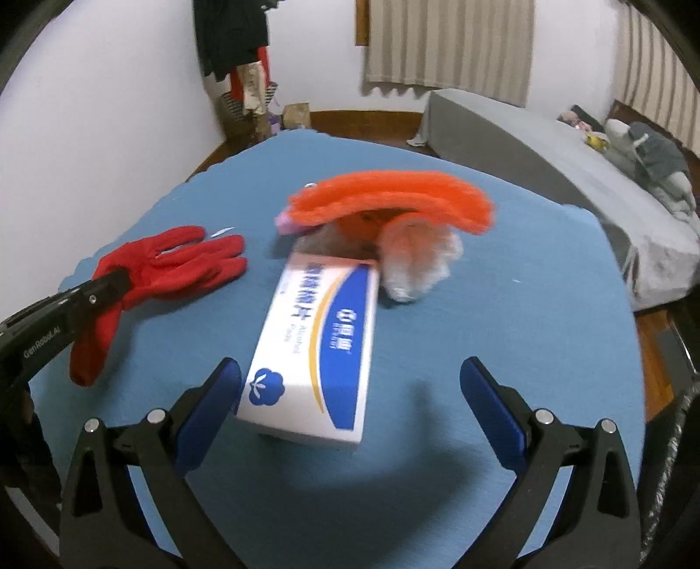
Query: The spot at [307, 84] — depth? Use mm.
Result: 1713
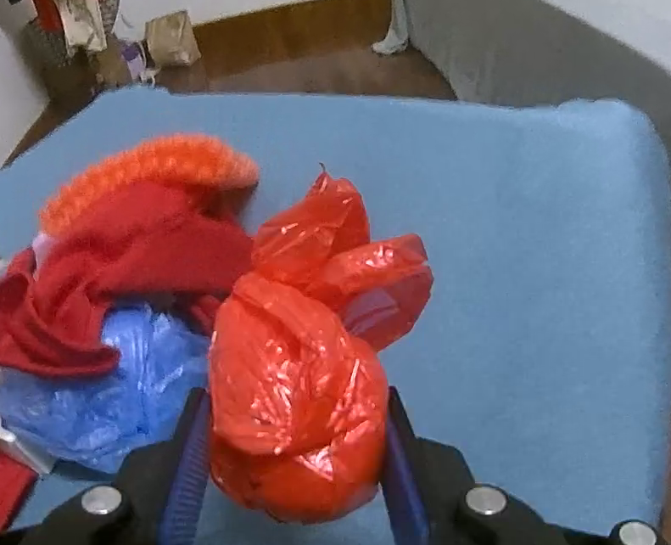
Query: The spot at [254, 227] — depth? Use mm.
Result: 324
